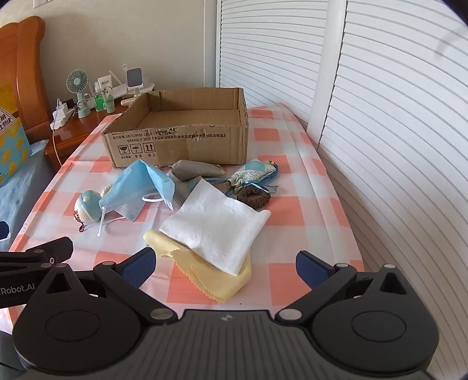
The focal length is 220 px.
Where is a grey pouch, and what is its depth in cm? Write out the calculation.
Pixel: (184, 169)
Edges: (172, 170), (223, 170)
Apparent size = 223 - 172 = 51 px
Physical size ~ 7.9 cm
Depth = focal length * physical size / apparent size = 220 * 7.9 / 51 = 34.1 cm
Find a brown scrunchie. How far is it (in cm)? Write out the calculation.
Pixel: (254, 197)
Edges: (241, 190), (266, 204)
Apparent size = sqrt((266 - 241)**2 + (204 - 190)**2) = 29 px
Physical size ~ 4.1 cm
Depth = focal length * physical size / apparent size = 220 * 4.1 / 29 = 31.1 cm
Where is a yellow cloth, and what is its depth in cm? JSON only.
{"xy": [220, 285], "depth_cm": 21.2}
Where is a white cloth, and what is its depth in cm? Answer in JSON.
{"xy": [216, 226], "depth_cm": 26.4}
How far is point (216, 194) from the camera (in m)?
0.29
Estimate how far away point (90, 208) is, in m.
0.25
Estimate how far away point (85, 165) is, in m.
0.38
